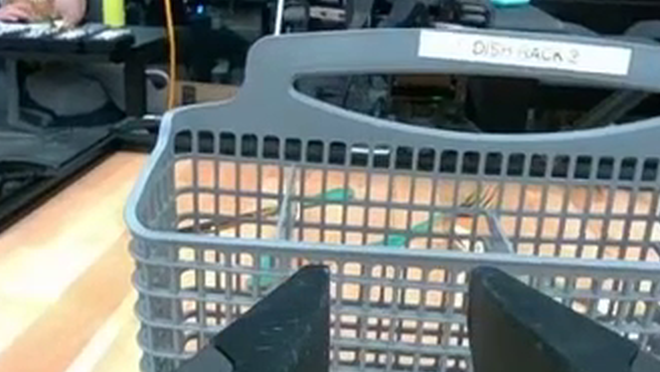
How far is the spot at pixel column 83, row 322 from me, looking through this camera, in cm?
43.2
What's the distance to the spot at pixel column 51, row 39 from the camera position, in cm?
197.4
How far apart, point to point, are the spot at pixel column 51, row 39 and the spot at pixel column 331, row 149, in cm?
190.4
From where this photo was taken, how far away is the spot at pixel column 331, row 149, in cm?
32.8
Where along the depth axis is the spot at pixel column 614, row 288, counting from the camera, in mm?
246
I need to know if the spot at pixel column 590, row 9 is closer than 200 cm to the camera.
no
